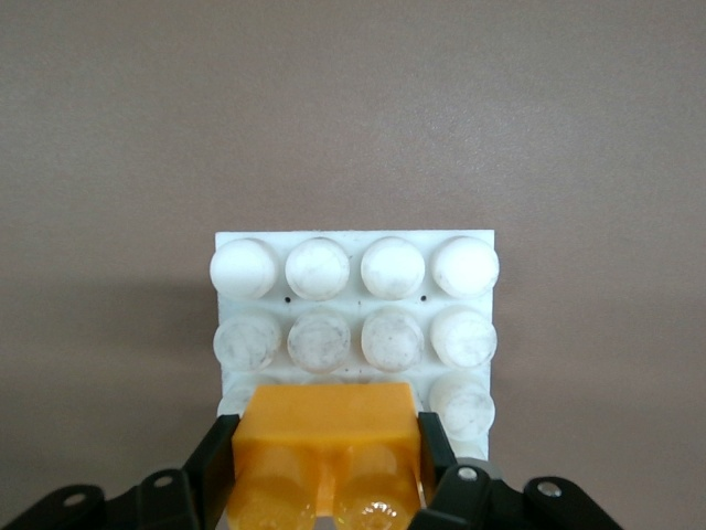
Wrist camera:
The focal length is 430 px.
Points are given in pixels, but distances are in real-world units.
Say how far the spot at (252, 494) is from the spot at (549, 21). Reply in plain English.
Taking depth into account, the spot at (252, 494) and the spot at (549, 21) are 21.9 cm apart.
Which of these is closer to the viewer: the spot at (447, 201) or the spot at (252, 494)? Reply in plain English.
From the camera's viewpoint, the closer of the spot at (447, 201) and the spot at (252, 494) is the spot at (252, 494).
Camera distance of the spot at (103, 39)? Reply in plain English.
The estimated depth of the spot at (103, 39) from the camera is 18.7 cm.
